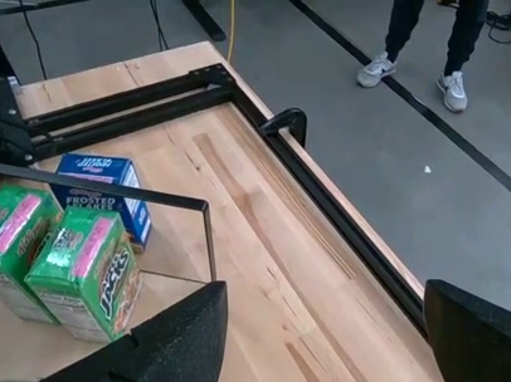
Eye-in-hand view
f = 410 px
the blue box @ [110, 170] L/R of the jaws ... left
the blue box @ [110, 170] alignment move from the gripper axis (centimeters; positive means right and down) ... (-19.6, 3.6)
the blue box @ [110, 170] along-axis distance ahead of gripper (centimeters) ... 31.2
